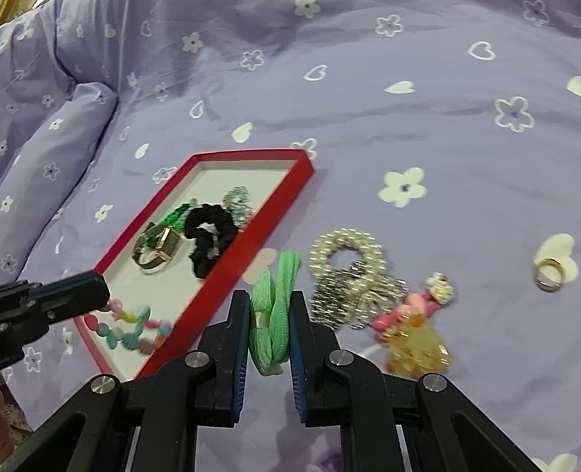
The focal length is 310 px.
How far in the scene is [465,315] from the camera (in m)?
0.170

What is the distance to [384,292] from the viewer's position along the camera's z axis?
0.654 feet

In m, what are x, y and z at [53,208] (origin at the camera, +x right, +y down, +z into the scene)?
(-0.562, -0.057, 0.576)

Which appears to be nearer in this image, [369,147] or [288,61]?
[369,147]

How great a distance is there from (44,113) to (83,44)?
272 mm

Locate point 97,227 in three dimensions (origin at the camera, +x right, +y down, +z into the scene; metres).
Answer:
(-0.331, -0.011, 0.461)

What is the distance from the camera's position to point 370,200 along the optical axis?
26.3 centimetres

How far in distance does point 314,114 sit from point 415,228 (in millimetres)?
218

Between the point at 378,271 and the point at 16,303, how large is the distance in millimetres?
253

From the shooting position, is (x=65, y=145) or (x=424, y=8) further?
(x=65, y=145)

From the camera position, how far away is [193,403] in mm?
68

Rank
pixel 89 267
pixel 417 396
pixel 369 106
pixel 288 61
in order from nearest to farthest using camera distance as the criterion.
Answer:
pixel 417 396 < pixel 369 106 < pixel 89 267 < pixel 288 61

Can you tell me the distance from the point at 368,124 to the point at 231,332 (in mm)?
289

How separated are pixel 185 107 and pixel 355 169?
0.409 meters

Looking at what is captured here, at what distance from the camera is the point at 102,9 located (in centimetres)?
48.1

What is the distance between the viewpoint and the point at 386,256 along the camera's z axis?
22.3cm

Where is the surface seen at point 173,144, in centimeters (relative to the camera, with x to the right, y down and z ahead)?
(-20.7, -16.2, 50.6)

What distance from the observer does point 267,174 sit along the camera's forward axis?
0.354 meters

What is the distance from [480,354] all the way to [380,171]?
18.4 cm

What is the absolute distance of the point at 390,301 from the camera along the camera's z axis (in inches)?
7.65

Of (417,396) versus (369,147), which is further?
(369,147)

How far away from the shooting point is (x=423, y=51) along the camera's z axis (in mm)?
334

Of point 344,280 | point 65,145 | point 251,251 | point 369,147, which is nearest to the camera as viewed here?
point 344,280
